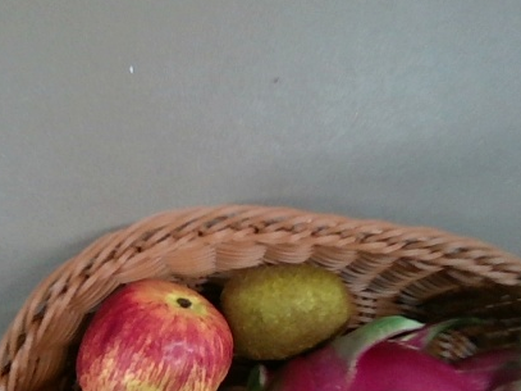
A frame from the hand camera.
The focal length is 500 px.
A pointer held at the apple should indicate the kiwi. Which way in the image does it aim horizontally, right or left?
right
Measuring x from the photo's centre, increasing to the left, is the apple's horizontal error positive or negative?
positive
